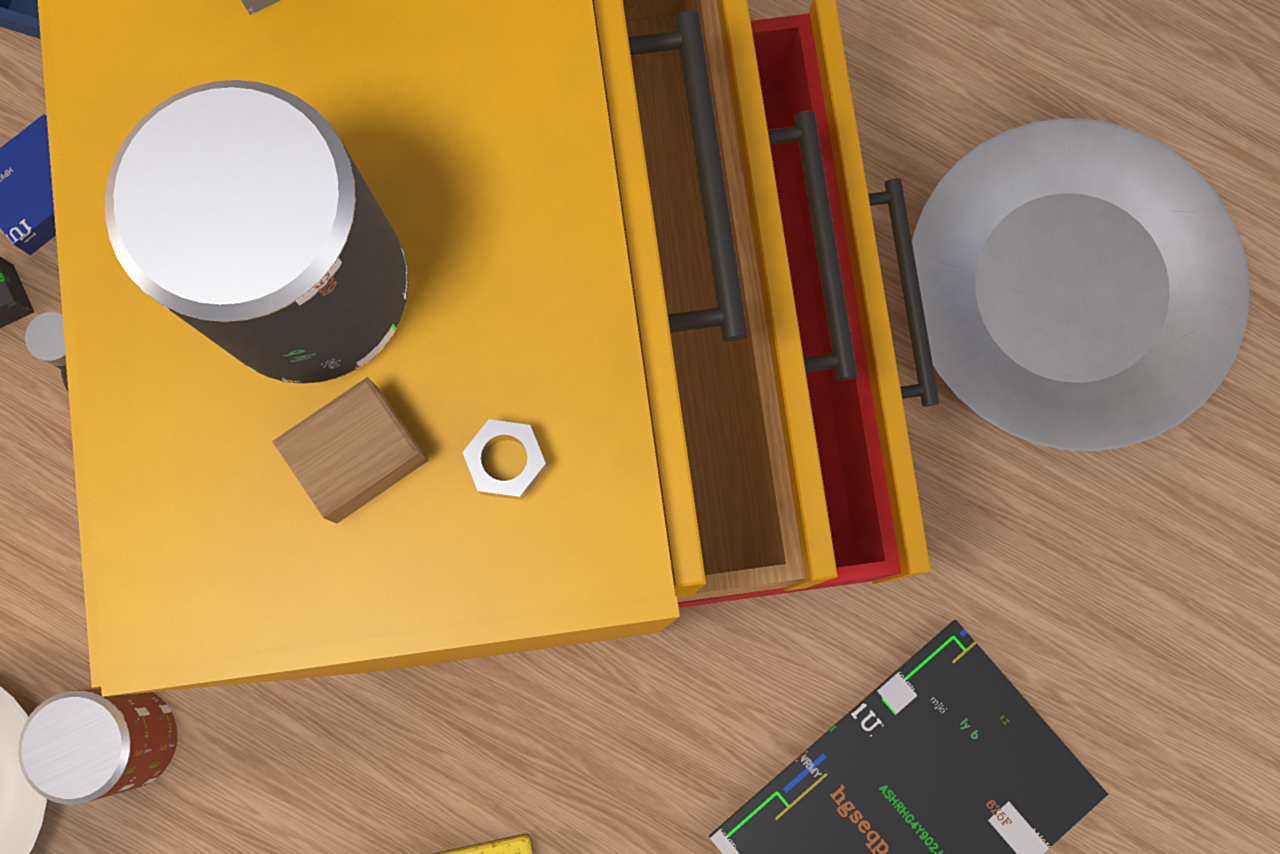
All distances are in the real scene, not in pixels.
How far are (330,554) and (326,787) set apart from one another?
59.6 cm

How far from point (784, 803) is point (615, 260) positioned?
2.051ft

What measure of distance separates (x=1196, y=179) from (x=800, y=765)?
1.767ft

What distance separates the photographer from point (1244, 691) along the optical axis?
1072mm

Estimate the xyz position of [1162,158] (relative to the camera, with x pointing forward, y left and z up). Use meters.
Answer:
(1.116, -0.402, 0.207)

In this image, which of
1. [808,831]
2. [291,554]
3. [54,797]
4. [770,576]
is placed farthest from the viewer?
[808,831]

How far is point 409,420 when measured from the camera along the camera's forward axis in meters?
0.526

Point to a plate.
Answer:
[1080,284]

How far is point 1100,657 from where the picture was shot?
1.076m

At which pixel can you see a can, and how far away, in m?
[96,744], 0.958 m

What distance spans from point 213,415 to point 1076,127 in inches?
31.60

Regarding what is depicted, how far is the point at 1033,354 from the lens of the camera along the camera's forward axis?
1.107m

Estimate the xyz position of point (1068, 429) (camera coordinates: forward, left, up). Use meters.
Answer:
(1.086, -0.321, -0.002)

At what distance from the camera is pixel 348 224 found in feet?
1.401

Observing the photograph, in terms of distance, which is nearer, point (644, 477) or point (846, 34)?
point (644, 477)

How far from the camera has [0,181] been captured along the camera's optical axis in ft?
3.599

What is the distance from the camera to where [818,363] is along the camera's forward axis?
744 millimetres

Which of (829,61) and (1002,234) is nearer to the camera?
(829,61)

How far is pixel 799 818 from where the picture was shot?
104.9cm
